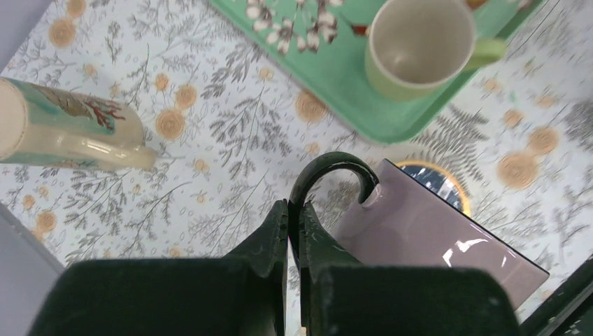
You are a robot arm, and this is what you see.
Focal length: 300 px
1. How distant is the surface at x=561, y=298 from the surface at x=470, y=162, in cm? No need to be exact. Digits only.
17
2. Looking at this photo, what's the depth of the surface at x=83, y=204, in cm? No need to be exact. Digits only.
40
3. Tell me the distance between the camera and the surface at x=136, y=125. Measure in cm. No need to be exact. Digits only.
38
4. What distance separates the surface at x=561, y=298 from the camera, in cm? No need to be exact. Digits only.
32
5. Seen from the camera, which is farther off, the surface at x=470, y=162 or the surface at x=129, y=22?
surface at x=129, y=22
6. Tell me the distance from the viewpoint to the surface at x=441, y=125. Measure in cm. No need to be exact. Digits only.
34
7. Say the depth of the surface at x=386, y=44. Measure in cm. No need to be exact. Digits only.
33
